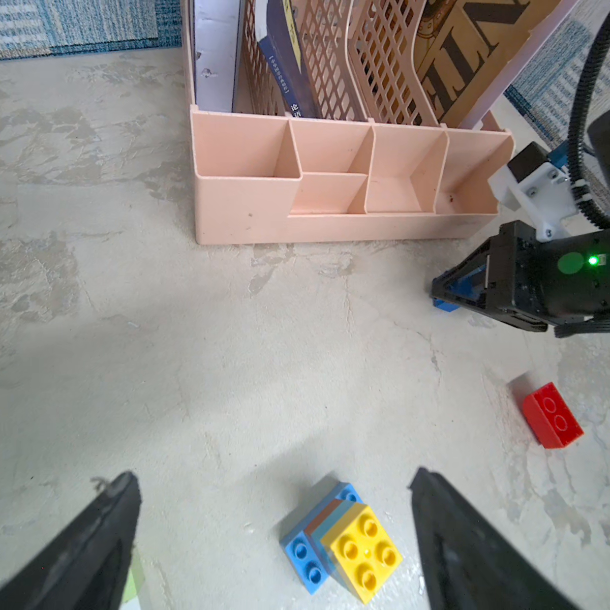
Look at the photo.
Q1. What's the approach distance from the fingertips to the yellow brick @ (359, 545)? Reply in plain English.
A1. 5cm along the approach axis.

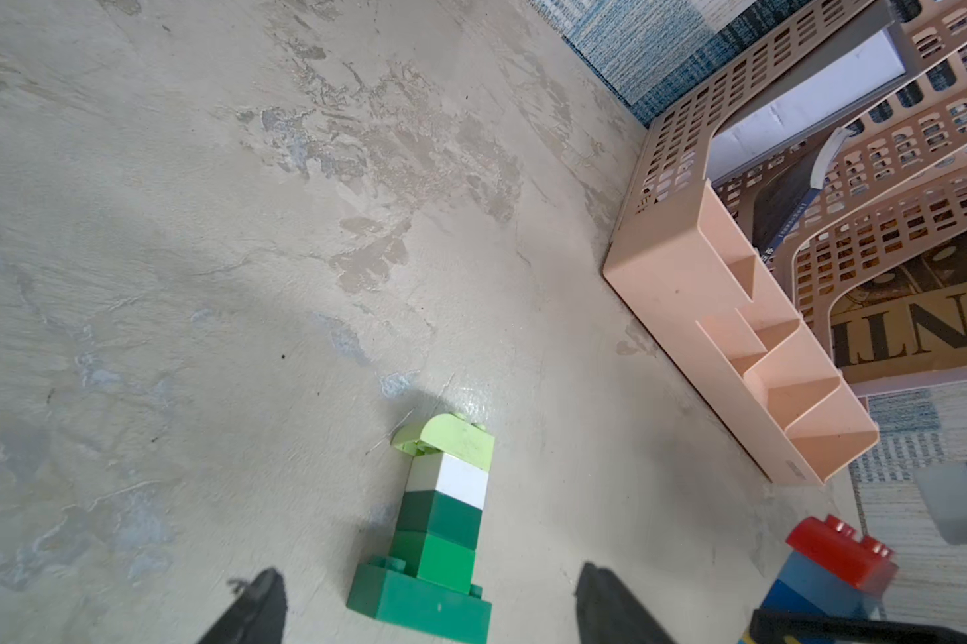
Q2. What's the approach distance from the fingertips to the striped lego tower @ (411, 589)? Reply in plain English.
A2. 7cm along the approach axis.

